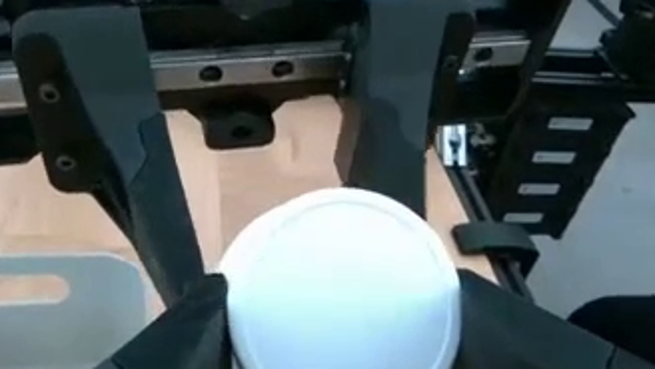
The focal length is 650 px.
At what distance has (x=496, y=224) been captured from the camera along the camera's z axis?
479 mm

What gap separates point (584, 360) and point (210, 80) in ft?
0.43

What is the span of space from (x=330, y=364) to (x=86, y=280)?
24.9 centimetres

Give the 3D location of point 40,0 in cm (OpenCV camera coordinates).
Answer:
(-7.0, -4.5, 15.1)

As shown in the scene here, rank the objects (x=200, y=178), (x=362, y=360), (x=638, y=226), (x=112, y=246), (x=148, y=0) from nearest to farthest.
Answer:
(x=362, y=360), (x=148, y=0), (x=112, y=246), (x=200, y=178), (x=638, y=226)

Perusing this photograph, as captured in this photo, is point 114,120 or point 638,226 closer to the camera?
point 114,120

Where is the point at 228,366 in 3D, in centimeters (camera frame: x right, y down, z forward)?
(-1.4, 2.6, 9.1)

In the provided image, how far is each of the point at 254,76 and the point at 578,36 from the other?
2.91 m

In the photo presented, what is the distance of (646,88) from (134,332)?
0.56m

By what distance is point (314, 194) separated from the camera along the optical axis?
9.8 cm

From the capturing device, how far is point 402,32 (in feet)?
0.53

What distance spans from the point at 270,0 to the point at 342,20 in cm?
2.2

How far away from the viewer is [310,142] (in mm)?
537

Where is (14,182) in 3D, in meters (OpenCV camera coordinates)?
(-0.223, -0.001, 0.443)

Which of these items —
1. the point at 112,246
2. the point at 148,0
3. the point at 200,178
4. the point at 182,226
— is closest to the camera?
the point at 182,226

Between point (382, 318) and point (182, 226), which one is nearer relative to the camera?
point (382, 318)

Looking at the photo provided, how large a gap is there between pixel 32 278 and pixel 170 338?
0.930 ft

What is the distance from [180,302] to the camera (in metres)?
0.09

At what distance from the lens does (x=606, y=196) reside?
6.466 ft

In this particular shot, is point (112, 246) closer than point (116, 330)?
No

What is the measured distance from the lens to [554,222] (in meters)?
0.74

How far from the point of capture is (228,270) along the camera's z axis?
97 millimetres

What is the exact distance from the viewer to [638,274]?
1.74 m
